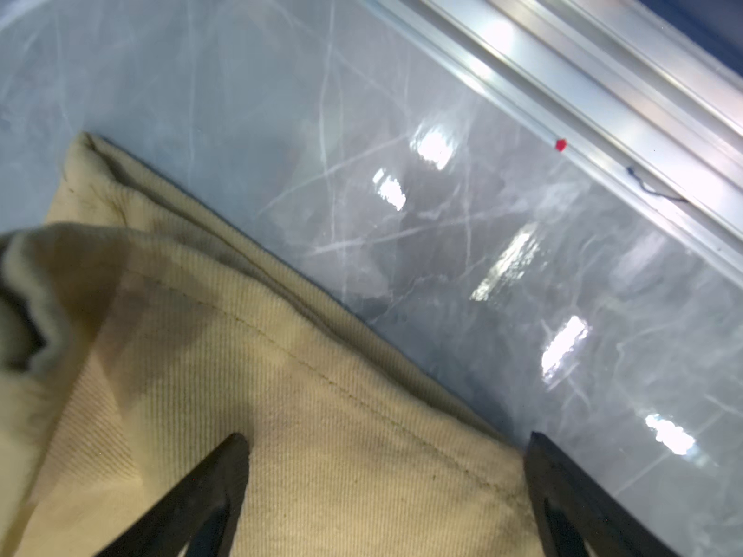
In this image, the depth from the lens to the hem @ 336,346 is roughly ten centimetres.
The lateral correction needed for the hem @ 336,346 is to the left.
